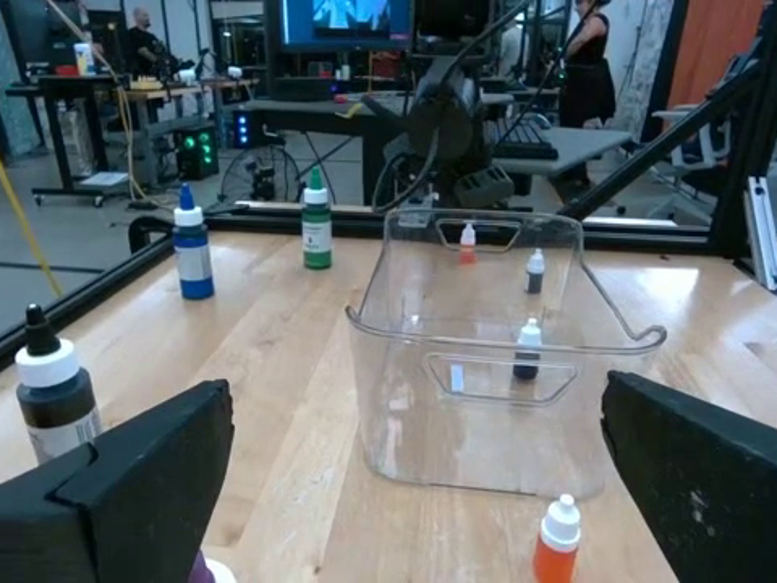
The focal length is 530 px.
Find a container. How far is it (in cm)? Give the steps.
Position in the image: (467, 428)
Edge pixels: (352, 336), (647, 366)
Span in pixels = √((647 − 352)² + (366 − 336)²) = 297 px
Real span ≈ 14.2 cm
Distance = focal length × real span / span in pixels = 530 × 14.2 / 297 = 25.3 cm
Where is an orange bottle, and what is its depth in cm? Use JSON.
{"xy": [560, 523], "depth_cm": 23.3}
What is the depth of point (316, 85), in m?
1.194
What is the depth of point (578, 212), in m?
0.689
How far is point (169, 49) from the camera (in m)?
3.813
